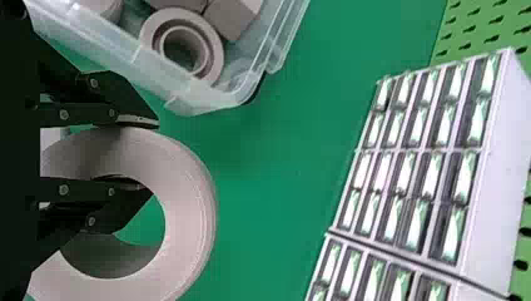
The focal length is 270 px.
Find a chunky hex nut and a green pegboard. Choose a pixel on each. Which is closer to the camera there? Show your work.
Chunky hex nut: pixel (229, 14), depth ≈ 32.5 cm
Green pegboard: pixel (485, 25), depth ≈ 59.9 cm
Compare the depths: 32.5 < 59.9
Answer: chunky hex nut
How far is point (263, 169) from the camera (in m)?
0.436
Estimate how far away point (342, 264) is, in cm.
44.1
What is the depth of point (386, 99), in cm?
52.1
